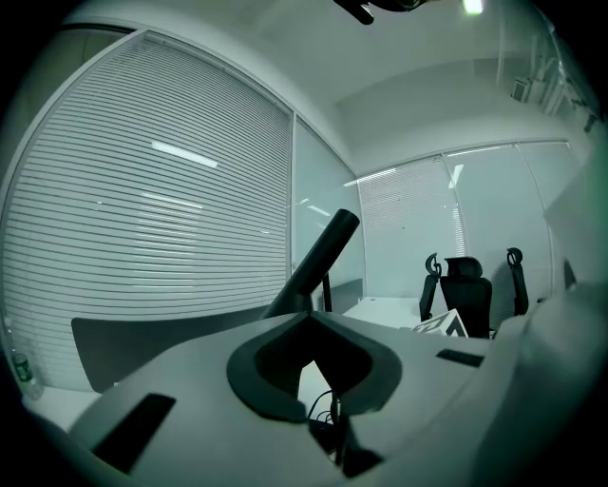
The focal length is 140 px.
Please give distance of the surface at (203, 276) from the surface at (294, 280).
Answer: The straight-line distance between the surface at (203, 276) and the surface at (294, 280) is 40.5 cm.
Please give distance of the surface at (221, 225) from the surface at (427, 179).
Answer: The straight-line distance between the surface at (221, 225) and the surface at (427, 179) is 196.0 cm.
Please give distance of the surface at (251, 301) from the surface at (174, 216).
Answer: The straight-line distance between the surface at (251, 301) and the surface at (174, 216) is 42.5 cm.
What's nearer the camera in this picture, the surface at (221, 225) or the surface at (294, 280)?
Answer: Between the surface at (294, 280) and the surface at (221, 225), the nearer to the camera turns out to be the surface at (294, 280).
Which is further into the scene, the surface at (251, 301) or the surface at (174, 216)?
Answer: As for the surface at (251, 301) and the surface at (174, 216), the farther away is the surface at (251, 301).
